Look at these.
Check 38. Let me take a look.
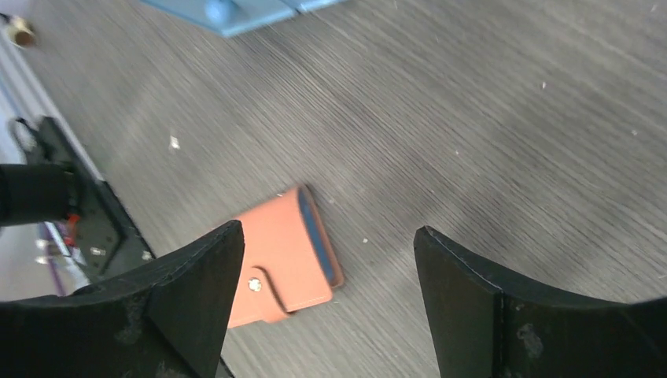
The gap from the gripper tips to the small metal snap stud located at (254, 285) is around eleven centimetres.
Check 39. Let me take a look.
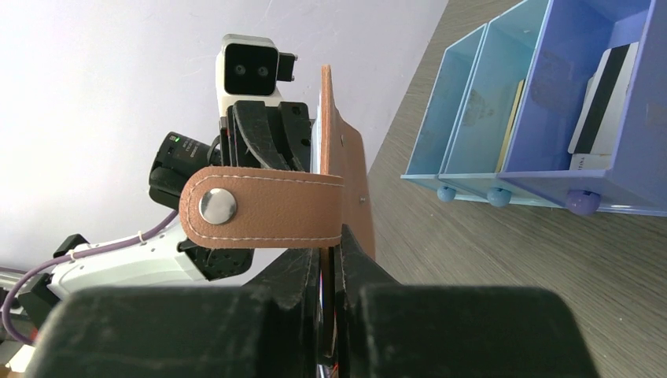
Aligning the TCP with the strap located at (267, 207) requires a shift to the left.
